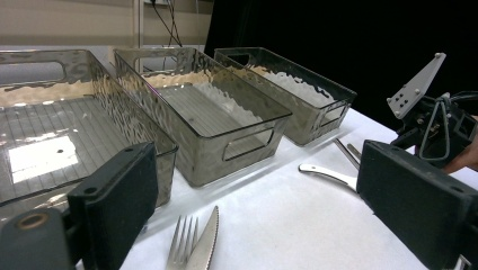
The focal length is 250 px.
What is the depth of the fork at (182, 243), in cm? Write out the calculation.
Physical span ~ 2.2 cm
Endpoints: (171, 241), (194, 246)
Span in the image = sqrt((194 - 171)**2 + (246 - 241)**2) = 24 px
Depth = focal length * physical span / span in the image = 250 * 2.2 / 24 = 22.9 cm
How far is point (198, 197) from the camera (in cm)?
28.0
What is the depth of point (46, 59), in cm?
32.7
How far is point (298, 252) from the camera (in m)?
0.25
